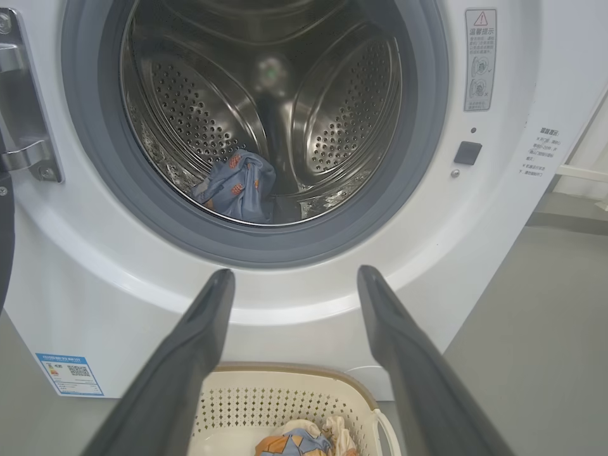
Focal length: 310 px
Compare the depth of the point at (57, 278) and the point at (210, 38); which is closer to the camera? The point at (57, 278).
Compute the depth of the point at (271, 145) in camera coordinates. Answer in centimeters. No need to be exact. 60 centimeters.
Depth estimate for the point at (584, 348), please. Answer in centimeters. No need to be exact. 70 centimeters.
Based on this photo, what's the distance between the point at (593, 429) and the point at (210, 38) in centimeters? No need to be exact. 96 centimeters.
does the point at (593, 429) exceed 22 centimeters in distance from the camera Yes.
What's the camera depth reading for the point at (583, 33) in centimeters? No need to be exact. 22 centimeters.
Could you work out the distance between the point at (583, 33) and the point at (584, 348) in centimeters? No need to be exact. 78 centimeters.
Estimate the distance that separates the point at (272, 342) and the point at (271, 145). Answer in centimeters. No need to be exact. 37 centimeters.
